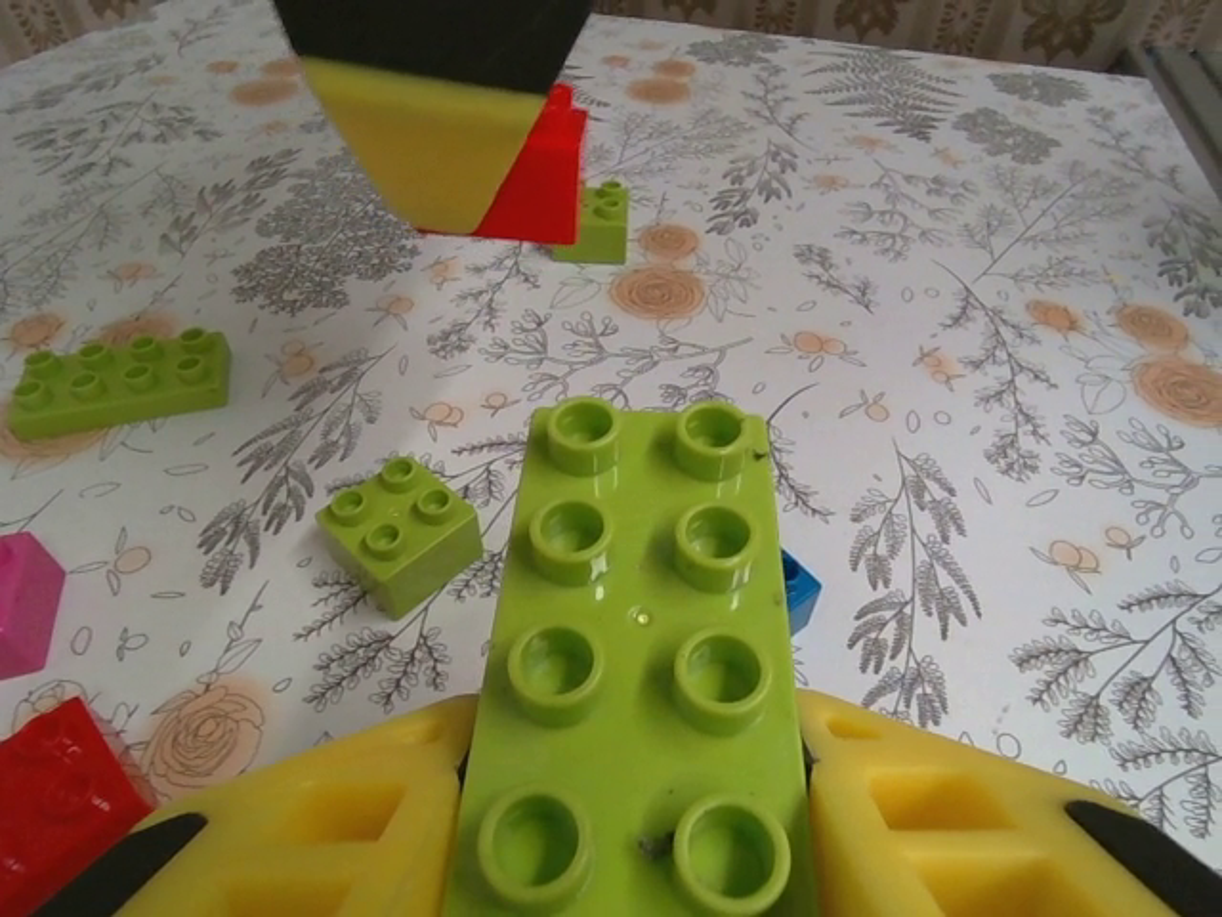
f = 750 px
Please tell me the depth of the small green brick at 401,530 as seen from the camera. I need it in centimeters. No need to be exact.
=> 19 cm
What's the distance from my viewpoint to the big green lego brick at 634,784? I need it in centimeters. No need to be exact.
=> 7 cm
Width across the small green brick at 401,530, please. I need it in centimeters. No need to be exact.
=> 3 cm
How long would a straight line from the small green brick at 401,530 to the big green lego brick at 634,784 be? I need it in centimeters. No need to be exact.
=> 14 cm
